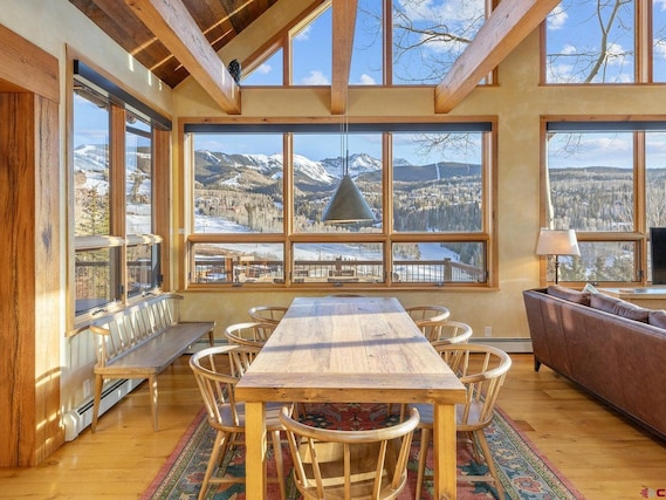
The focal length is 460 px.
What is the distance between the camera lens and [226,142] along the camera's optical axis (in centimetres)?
532

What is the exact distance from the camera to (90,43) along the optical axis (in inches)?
133

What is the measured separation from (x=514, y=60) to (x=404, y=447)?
485 cm

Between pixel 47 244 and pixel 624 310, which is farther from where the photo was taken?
pixel 624 310

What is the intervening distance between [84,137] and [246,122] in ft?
6.75

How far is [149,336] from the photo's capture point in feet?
13.8

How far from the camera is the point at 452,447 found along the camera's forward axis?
197 cm

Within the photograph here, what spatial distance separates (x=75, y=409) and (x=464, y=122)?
181 inches

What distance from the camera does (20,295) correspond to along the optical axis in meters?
2.68

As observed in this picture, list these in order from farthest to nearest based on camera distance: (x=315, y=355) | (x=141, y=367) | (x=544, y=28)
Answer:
(x=544, y=28)
(x=141, y=367)
(x=315, y=355)

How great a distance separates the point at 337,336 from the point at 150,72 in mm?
3374

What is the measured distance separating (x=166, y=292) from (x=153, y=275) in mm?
271

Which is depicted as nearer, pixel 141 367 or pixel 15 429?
pixel 15 429

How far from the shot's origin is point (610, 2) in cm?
534

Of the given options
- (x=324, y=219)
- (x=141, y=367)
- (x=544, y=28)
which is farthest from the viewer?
(x=544, y=28)

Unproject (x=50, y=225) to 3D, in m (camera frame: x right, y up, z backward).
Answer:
(-1.75, 0.15, -2.84)

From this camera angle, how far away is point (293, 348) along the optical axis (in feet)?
8.34

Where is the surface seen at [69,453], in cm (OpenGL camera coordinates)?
(-166, -128, -289)

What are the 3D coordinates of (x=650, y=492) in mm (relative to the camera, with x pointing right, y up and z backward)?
(1684, -1287, -2502)

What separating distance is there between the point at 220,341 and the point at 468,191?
3.33m

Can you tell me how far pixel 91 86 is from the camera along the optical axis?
133 inches

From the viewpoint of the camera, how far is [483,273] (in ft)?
17.6

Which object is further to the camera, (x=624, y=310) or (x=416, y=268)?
(x=416, y=268)
